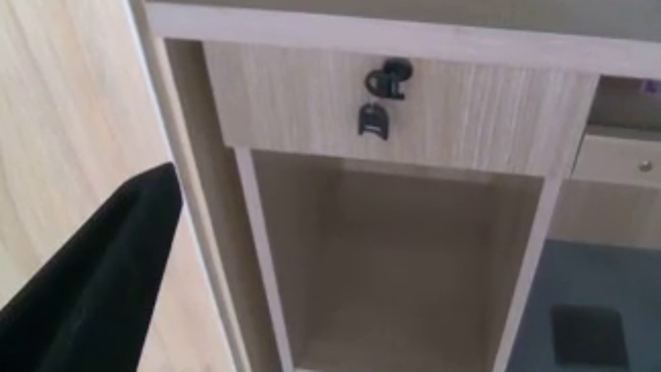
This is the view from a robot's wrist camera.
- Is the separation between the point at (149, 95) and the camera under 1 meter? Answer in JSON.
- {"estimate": true}
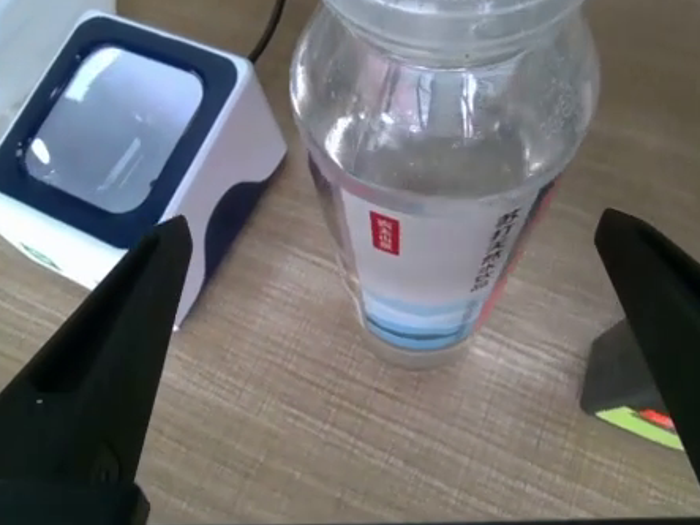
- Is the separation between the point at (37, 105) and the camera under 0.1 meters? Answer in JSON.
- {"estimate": false}
